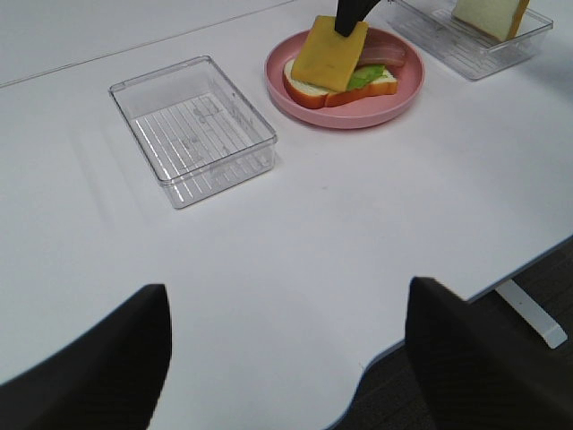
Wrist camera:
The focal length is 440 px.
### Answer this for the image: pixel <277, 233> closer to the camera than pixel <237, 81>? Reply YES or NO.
YES.

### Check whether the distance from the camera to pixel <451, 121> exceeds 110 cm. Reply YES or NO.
NO.

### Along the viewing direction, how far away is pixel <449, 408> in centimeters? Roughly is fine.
10 cm.

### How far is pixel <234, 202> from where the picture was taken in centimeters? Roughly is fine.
47 cm.

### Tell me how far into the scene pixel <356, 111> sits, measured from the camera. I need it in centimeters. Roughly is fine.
56 cm.

